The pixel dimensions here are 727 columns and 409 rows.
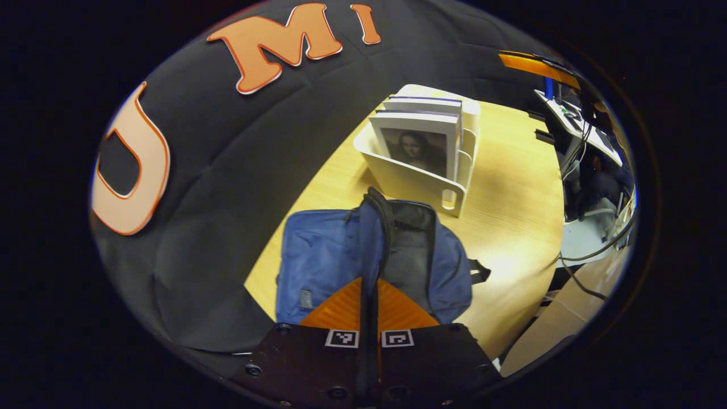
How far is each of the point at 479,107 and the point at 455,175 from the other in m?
0.292

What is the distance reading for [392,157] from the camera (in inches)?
15.33

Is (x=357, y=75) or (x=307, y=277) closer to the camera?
(x=307, y=277)

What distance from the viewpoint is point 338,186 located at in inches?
22.32

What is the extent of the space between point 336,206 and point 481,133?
0.588 meters

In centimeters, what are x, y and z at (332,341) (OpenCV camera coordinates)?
(-1.3, 6.7, 5.8)

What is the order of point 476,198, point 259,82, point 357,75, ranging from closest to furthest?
point 259,82 → point 476,198 → point 357,75

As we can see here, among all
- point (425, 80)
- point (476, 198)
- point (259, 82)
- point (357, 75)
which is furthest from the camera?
point (425, 80)

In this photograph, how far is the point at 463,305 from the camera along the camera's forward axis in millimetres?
268

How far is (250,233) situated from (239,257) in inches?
3.82

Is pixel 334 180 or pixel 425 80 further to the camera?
pixel 425 80

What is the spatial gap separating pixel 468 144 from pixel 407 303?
43.5 cm

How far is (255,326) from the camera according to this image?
0.468 metres

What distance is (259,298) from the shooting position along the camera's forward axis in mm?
437

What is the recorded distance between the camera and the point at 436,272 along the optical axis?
0.319 m

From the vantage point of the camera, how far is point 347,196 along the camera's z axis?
1.760 feet

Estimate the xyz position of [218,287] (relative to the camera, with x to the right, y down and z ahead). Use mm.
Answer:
(-442, 282, 377)

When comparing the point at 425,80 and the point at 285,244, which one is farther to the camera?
the point at 425,80

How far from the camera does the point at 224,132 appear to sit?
276mm

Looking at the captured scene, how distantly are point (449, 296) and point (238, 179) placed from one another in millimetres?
557

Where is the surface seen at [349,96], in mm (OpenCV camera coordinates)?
(-44, -451, 541)

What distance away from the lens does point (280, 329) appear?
6.1 cm

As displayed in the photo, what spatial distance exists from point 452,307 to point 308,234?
13.97 inches
